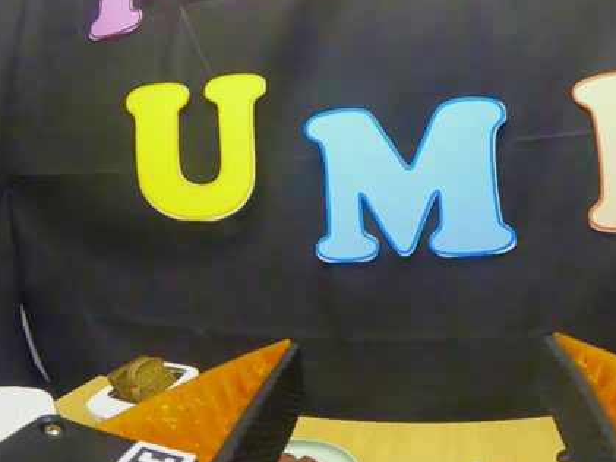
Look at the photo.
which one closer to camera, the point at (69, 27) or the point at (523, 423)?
It looks like the point at (523, 423) is nearer.
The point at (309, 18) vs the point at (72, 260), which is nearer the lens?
Going with the point at (309, 18).
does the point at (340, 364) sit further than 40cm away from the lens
Yes
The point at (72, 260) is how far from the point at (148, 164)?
About 34.8cm.
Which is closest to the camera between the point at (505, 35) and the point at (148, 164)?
the point at (505, 35)
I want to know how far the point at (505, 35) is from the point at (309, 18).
The distance is about 35.8cm.
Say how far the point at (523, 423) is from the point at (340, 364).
That's roughly 34.5cm.
